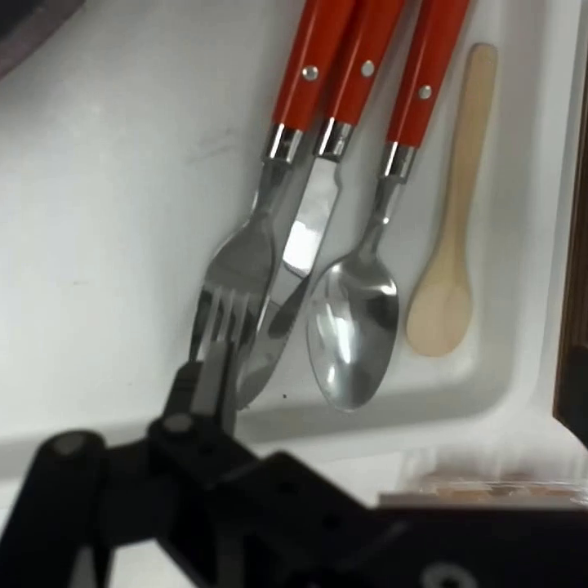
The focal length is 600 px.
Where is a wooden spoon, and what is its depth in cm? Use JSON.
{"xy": [449, 269], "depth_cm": 24.5}
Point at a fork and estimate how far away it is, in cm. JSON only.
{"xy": [242, 257], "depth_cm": 23.2}
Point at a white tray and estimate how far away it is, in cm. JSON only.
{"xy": [5, 261], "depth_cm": 22.3}
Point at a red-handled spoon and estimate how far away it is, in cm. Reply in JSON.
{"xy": [355, 326], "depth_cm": 24.3}
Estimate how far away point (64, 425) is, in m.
0.249
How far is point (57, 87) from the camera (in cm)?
20.6
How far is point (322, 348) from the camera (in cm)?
24.4
